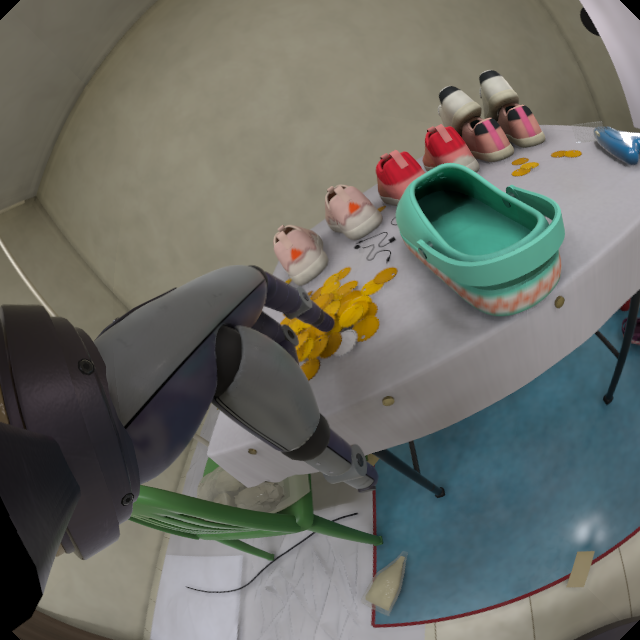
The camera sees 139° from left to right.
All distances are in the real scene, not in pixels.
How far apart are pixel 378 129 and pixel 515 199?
1.339 metres

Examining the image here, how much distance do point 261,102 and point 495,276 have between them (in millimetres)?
1495

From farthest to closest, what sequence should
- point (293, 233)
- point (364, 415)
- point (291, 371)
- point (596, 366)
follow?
point (596, 366) → point (293, 233) → point (364, 415) → point (291, 371)

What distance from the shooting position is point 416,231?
20.0 cm

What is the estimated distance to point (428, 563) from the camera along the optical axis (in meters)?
0.433

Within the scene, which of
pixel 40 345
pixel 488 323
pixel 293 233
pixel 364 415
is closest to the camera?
pixel 40 345

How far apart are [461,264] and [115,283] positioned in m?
2.290

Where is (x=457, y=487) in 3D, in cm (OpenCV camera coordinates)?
(37.8, 46.0, 55.5)

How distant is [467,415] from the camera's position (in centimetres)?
18.3

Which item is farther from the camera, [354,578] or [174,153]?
[174,153]

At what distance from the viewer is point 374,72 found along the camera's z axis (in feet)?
3.010

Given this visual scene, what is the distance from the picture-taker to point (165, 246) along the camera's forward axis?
149.3 centimetres

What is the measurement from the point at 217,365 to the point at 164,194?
1.720m

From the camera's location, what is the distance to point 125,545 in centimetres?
82.5

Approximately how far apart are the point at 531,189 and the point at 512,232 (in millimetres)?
125

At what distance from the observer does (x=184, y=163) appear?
1.201 metres

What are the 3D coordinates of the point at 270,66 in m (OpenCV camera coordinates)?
(-0.257, -1.319, 0.905)

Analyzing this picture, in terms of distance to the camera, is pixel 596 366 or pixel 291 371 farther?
pixel 596 366

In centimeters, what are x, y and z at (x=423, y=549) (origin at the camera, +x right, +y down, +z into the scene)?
(27.4, 60.8, 47.4)

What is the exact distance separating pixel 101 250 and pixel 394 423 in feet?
7.345

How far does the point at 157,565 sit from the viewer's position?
0.877 m

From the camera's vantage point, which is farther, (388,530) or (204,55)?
(204,55)

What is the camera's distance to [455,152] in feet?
1.015
